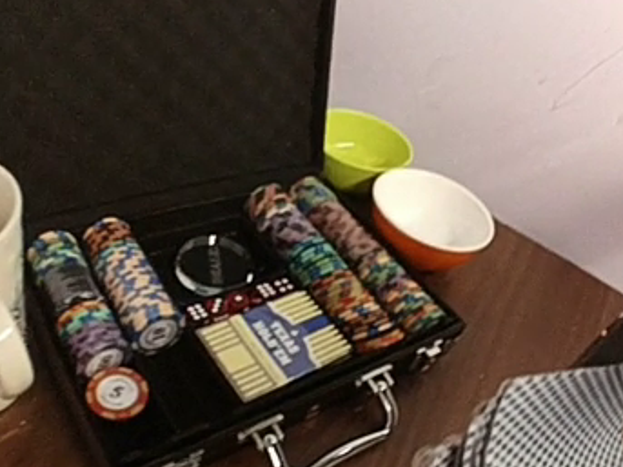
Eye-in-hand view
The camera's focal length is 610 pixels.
pixel (x=416, y=246) depth: 51 centimeters
estimated depth of pixel (x=384, y=333): 43 centimeters
pixel (x=549, y=66) depth value: 62 centimeters
camera range to pixel (x=344, y=26): 73 centimeters
